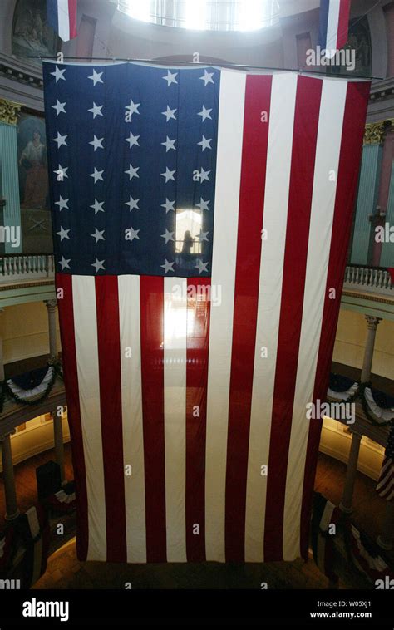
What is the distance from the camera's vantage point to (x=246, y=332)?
6422mm

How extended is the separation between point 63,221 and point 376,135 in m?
11.1

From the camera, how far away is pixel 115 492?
6992mm

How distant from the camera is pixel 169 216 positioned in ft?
20.2

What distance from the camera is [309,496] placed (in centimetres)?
707

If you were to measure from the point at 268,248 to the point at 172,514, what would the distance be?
513 cm

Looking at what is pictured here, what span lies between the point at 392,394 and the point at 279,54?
1289 cm

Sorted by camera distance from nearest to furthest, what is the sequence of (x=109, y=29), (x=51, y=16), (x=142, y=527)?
(x=51, y=16), (x=142, y=527), (x=109, y=29)

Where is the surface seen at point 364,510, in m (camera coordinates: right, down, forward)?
(5.65, 6.60, 12.89)

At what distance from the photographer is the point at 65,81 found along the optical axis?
5.75 metres

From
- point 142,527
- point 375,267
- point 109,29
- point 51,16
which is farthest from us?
point 109,29

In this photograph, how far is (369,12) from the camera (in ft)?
39.2

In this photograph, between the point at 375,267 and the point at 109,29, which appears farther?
the point at 109,29

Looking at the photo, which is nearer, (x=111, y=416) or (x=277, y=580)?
(x=111, y=416)

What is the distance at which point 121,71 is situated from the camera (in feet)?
19.0

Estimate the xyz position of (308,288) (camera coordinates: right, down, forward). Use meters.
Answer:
(1.85, -0.43, 6.33)

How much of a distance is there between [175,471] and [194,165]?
208 inches

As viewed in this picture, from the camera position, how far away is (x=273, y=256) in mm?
6223

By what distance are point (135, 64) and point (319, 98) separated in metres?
2.86

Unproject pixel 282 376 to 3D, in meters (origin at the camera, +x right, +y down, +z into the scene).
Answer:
(1.47, 1.05, 6.58)

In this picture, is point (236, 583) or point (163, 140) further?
point (236, 583)

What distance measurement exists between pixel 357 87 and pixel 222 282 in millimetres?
3604

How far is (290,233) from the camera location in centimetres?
618
